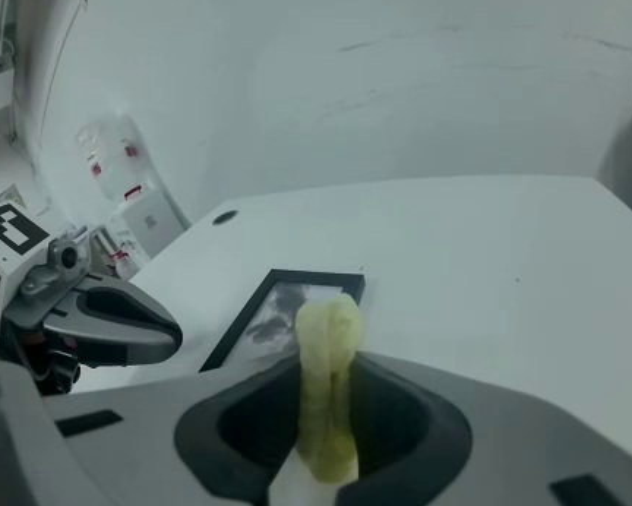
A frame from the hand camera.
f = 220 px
I'm trying to tell which is farther from the camera, the spot at x=272, y=59 or the yellow cloth seen at x=329, y=369.
spot at x=272, y=59
Report the depth value at the spot at x=230, y=380. In cm, please. Digits only.
7.3
Estimate the true distance between the spot at x=242, y=329 and the yellow cloth seen at x=329, y=369. In cm, please. Digits only.
14.2
distance camera the spot at x=367, y=110
In cm, please. Digits only.
55.4
I want to know how far the spot at x=242, y=329 is from the camera. In cm, please. Digits only.
20.7
Estimate the camera's range to the spot at x=253, y=94. In cm, please. Digits only.
63.2
Estimate the distance that separates the spot at x=230, y=380 and the spot at x=253, y=94. In cm, please. Digits only.
82.4
